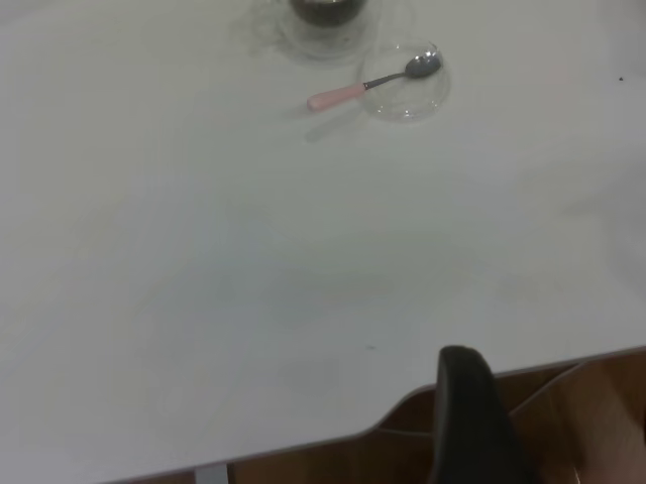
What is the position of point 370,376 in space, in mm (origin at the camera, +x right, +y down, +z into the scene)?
(31, 97, 472)

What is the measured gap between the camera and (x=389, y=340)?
483 millimetres

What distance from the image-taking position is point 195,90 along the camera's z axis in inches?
23.17

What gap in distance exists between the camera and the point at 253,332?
1.610 feet

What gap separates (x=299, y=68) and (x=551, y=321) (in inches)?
12.77

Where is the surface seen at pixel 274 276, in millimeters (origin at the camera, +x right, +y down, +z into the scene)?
(-46, 23, 509)

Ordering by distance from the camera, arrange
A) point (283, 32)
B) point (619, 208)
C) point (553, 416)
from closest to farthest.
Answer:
point (619, 208), point (283, 32), point (553, 416)

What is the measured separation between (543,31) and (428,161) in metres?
0.180

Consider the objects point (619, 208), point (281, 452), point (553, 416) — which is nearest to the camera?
point (281, 452)

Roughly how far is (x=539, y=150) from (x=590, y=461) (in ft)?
2.987

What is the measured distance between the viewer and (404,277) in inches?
19.78

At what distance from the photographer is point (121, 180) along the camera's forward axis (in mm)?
552

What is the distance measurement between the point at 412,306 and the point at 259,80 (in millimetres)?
264

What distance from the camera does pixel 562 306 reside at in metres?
0.487

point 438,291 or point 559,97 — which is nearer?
point 438,291

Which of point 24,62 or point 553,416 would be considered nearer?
point 24,62

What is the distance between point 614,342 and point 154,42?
49.6 cm

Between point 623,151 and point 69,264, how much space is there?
0.480 m

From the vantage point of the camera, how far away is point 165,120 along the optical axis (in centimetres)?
57.6

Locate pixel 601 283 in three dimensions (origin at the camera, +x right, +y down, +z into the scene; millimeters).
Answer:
(214, 27, 492)

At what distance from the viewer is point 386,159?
1.796 feet

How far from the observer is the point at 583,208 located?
518 mm

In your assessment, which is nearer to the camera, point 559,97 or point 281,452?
point 281,452
